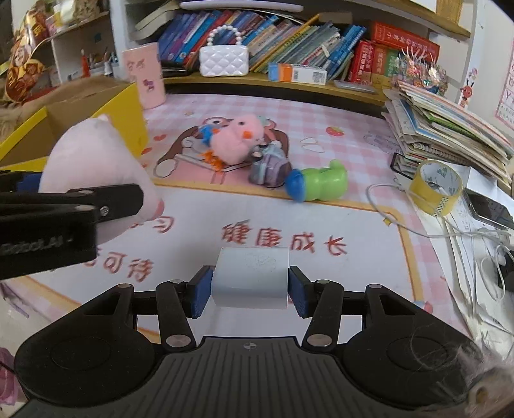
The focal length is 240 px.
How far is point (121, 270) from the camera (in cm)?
22.8
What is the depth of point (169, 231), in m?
0.27
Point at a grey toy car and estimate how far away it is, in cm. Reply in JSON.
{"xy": [268, 167], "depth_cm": 29.7}
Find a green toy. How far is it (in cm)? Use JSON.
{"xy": [321, 183], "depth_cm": 27.3}
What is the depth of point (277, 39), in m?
0.51
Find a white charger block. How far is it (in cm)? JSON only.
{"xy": [250, 277], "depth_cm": 13.0}
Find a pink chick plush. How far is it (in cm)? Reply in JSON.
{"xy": [239, 137], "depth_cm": 29.5}
